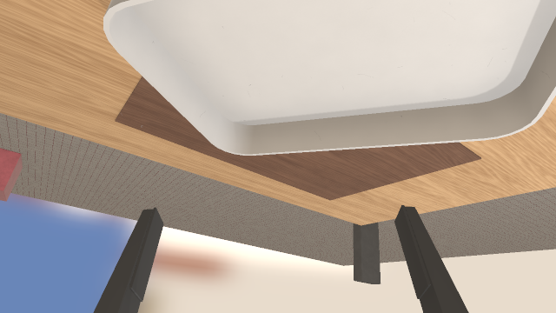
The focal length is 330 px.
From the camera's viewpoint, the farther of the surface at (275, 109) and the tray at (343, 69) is the surface at (275, 109).
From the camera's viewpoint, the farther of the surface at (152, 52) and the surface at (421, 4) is the surface at (152, 52).
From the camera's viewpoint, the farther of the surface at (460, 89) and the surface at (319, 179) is the surface at (319, 179).
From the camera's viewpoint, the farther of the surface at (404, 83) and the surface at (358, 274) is the surface at (358, 274).
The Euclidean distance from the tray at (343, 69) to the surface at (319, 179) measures 9.2 in.
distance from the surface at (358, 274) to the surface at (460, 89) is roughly 69.8 in
